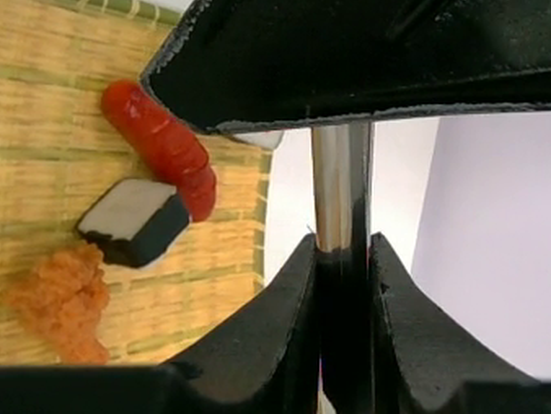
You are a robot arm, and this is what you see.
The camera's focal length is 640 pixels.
Q1. The food @ (59, 302) width? Use inches.
A1. 1.6

Q2. What distance is the food @ (59, 302) from the camera at? Use inches.
A2. 10.4

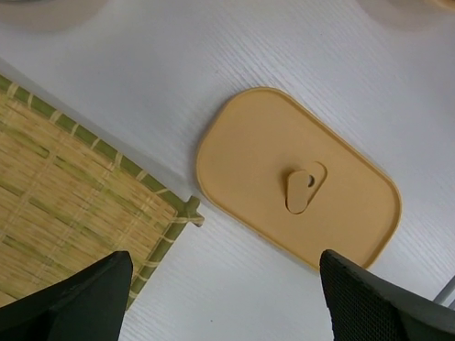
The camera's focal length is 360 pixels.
Q3. The lid @ (275, 169) width? Use inches.
A3. 4.0

Q4. What distance is the lid @ (275, 169) from the camera at? Use inches.
A4. 11.3

